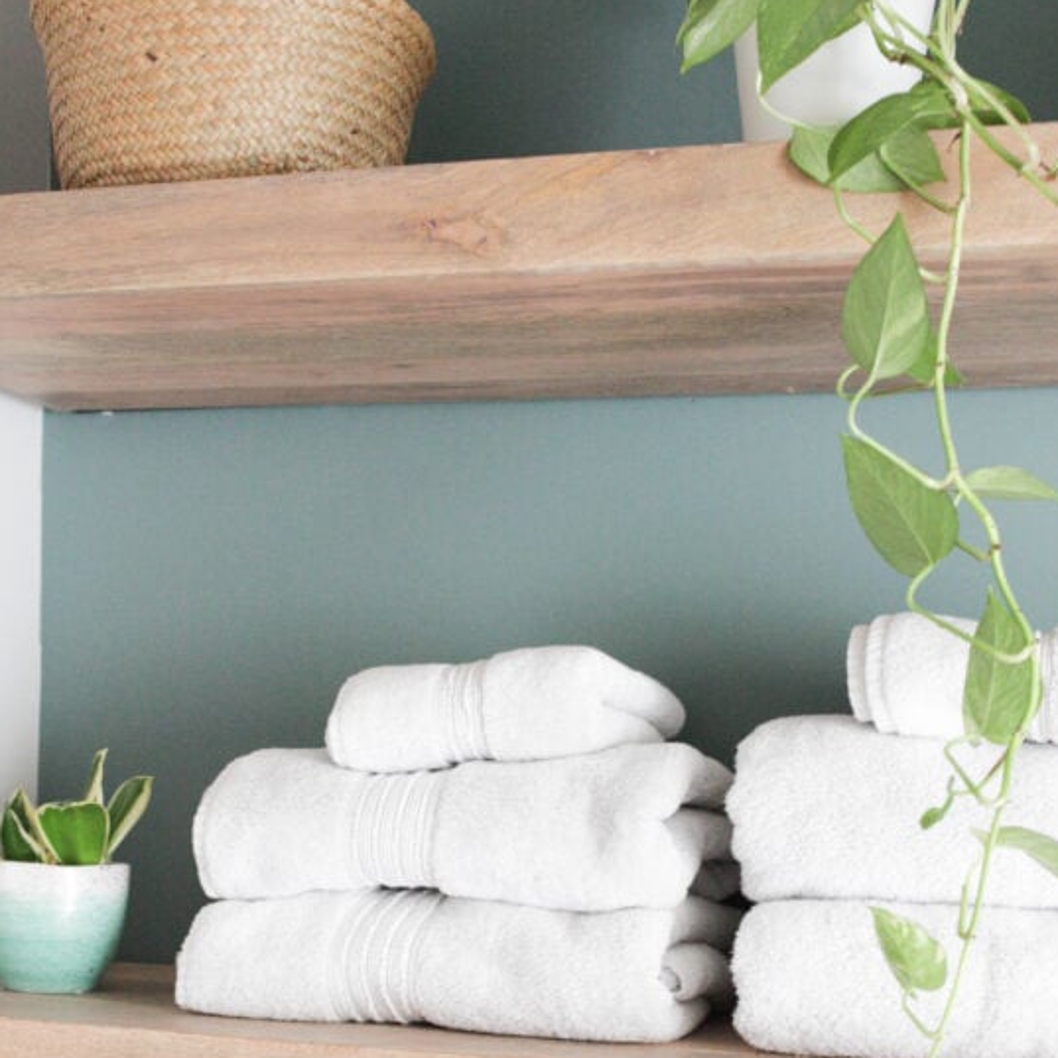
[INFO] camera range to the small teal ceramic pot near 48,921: 177 cm
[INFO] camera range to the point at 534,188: 156 cm
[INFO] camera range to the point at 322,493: 195 cm
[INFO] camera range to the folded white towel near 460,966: 163 cm
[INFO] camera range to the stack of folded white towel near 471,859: 164 cm
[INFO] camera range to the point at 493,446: 191 cm
